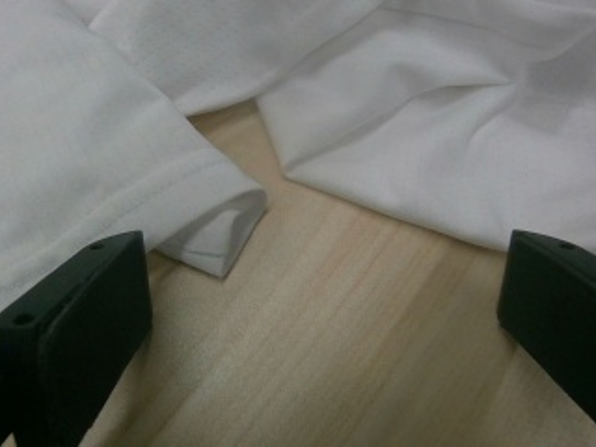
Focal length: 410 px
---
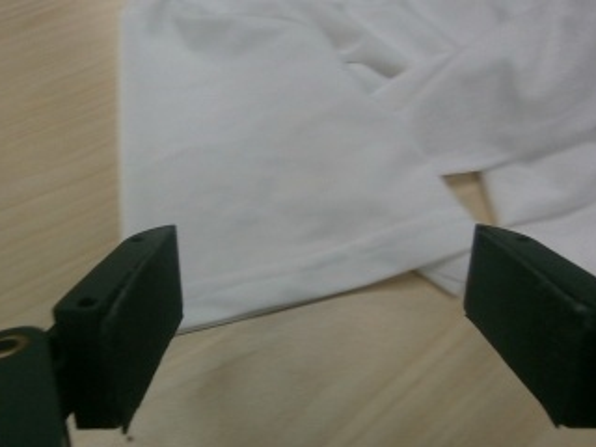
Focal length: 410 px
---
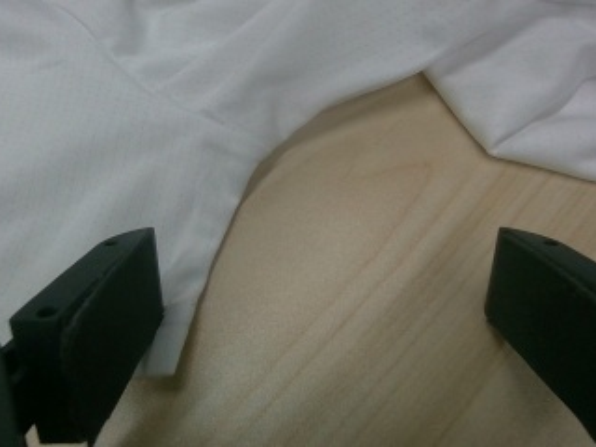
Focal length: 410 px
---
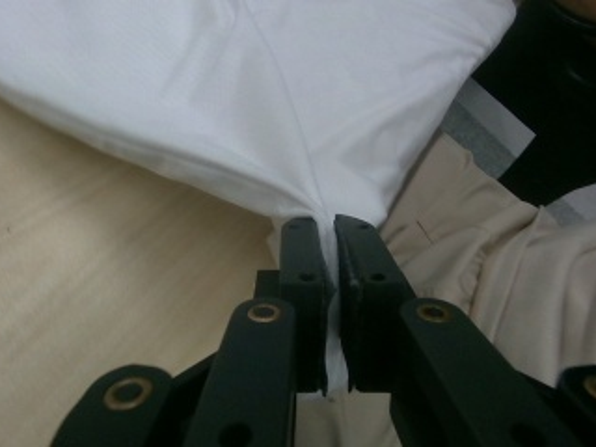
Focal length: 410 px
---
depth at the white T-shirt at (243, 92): 18.8cm
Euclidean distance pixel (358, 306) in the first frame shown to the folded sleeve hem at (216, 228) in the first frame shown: 4.1cm
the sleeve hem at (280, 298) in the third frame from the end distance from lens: 14.6cm
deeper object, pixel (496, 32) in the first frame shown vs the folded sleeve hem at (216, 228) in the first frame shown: Pixel (496, 32) in the first frame shown
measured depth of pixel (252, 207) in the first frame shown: 10.9cm
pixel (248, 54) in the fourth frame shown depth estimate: 20.2cm
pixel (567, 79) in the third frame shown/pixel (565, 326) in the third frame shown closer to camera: Pixel (565, 326) in the third frame shown
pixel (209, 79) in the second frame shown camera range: 20.4cm
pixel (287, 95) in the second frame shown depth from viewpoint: 19.6cm
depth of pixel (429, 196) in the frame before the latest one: 12.0cm
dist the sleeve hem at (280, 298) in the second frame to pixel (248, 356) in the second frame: 2.3cm
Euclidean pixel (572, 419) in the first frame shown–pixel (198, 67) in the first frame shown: 13.1cm
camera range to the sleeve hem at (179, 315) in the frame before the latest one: 10.2cm
